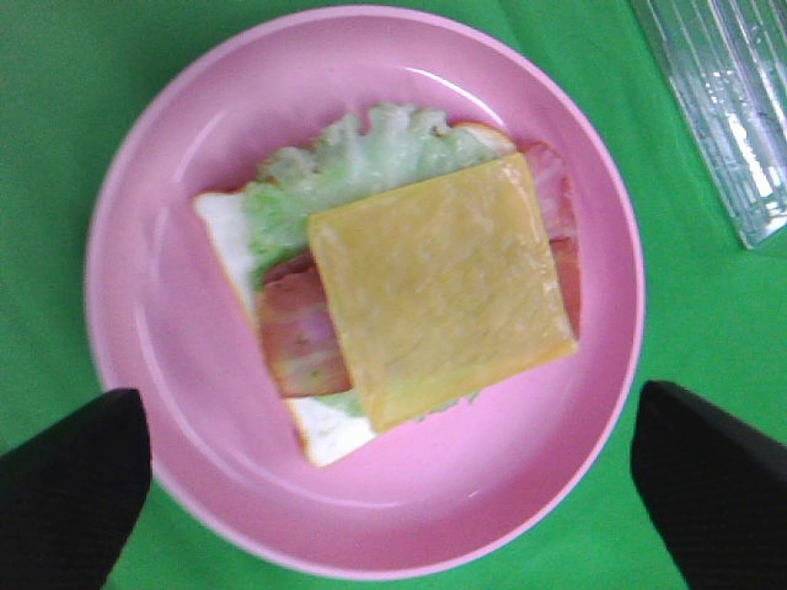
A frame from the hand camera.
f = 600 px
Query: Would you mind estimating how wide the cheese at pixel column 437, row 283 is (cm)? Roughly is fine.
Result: 9 cm
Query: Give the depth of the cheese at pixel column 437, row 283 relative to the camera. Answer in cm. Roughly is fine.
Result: 22 cm
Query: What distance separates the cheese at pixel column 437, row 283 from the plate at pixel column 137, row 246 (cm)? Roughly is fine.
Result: 10 cm
